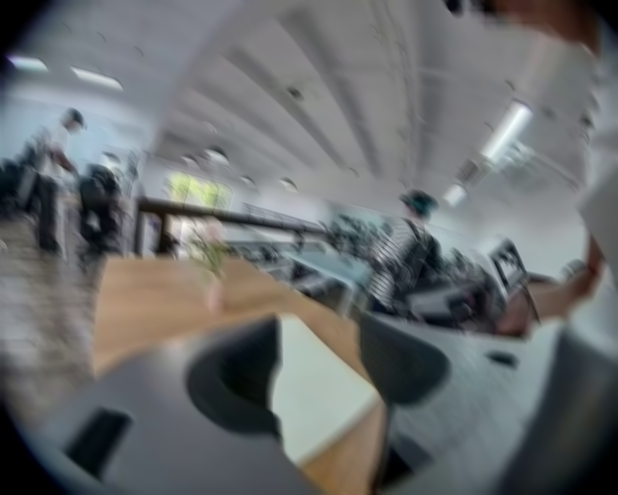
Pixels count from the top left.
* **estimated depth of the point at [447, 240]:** 4.38 metres
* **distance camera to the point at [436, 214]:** 4.54 metres
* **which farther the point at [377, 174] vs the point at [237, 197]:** the point at [237, 197]
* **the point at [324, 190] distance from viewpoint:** 6.20 metres
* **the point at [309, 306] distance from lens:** 0.70 metres
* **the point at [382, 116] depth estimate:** 2.45 metres
